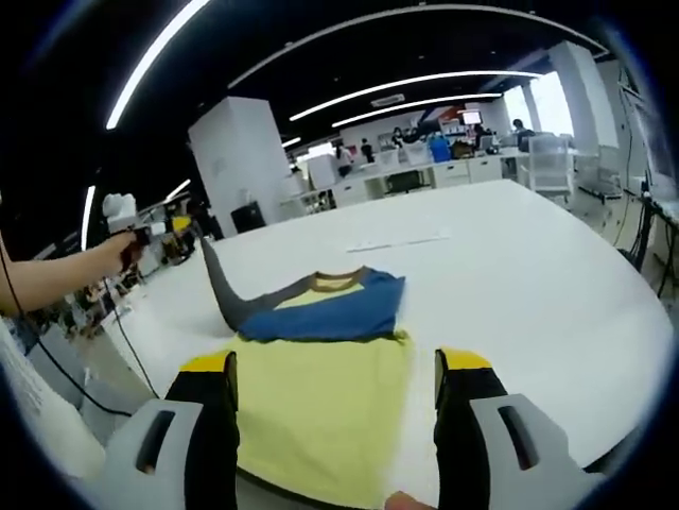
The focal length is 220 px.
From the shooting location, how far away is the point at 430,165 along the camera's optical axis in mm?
2090

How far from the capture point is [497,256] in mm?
379

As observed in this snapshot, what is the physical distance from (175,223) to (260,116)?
350.6 centimetres

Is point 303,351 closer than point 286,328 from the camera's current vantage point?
Yes

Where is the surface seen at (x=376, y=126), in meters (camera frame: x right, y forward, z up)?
(1.235, 5.968, 3.910)

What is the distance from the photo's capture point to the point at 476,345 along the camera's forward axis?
0.765ft

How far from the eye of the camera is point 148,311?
0.724 metres

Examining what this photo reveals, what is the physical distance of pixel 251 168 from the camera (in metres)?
2.797

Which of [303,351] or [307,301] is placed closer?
[303,351]

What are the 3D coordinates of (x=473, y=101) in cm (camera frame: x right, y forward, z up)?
(421.6, 466.8, 470.1)

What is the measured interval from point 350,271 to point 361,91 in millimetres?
5109

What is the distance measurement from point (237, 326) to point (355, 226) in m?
0.561

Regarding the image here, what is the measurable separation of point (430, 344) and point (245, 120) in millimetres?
3503

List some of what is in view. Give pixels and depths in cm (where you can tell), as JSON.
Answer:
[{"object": "shirt", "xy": [318, 394], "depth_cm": 24.5}, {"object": "grey sleeve", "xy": [224, 289]}, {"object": "table", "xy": [530, 254]}]

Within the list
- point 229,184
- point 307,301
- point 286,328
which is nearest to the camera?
point 286,328

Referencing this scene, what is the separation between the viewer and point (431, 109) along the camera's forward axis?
5.300 metres

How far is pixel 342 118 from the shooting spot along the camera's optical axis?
576.5 cm

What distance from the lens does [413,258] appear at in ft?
1.626
